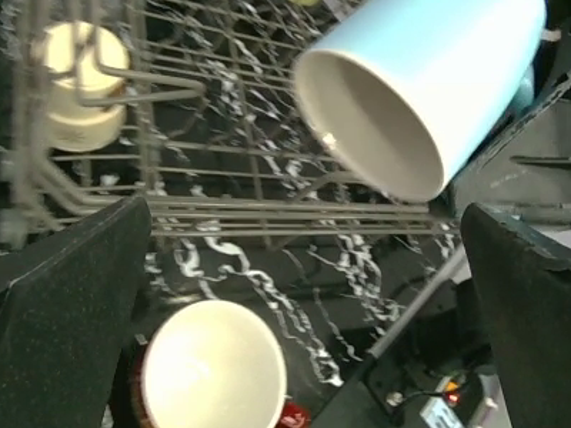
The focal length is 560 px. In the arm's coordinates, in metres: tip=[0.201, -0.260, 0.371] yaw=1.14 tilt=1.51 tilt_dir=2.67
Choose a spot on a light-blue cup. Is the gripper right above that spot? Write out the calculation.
Light-blue cup: at (401, 90)
Spot straight below the gripper: (30, 420)
Error right in the picture ≈ 0.039 m
Error up in the picture ≈ 0.064 m
Picture right, in the arm's axes = (cos(yaw), sin(yaw)) = (cos(1.14), sin(1.14)) = (0.418, 0.909)
Picture up, in the arm's axes = (-sin(yaw), cos(yaw)) = (-0.909, 0.418)
Move = error right × picture right + error up × picture up = 0.039 × (0.418, 0.909) + 0.064 × (-0.909, 0.418) = (-0.042, 0.062) m
Target = tip + move = (0.201, -0.260) + (-0.042, 0.062) = (0.159, -0.198) m
Length of the move = √((-0.042)² + 0.062²) = 0.075 m
Lined up (within 0.02 m)? 0.075 ≥ 0.02, so no
